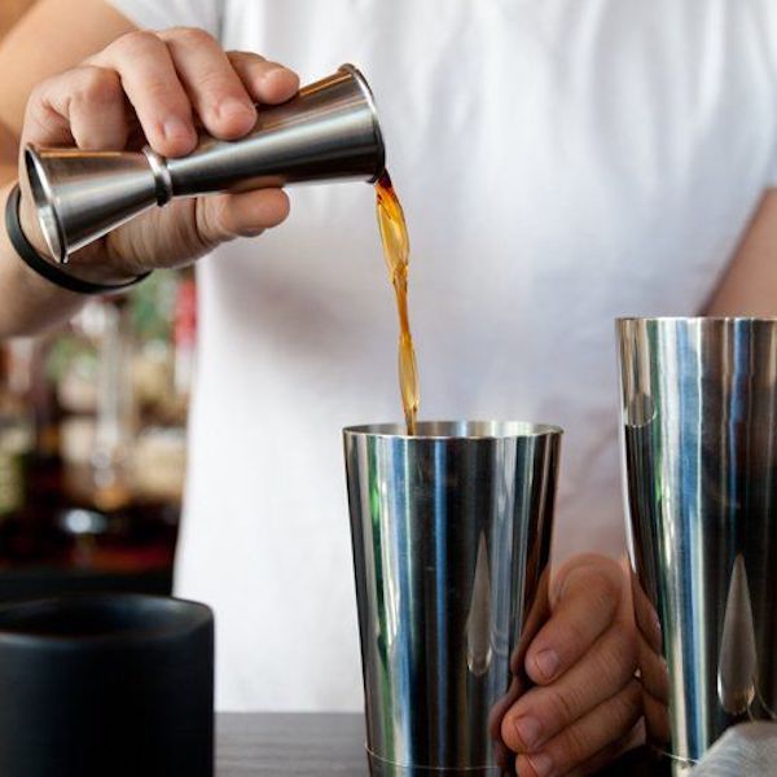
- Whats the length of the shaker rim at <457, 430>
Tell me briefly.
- About 8.8 centimetres, I think.
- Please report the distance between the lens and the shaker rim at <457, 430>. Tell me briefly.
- That's 86.4 centimetres.
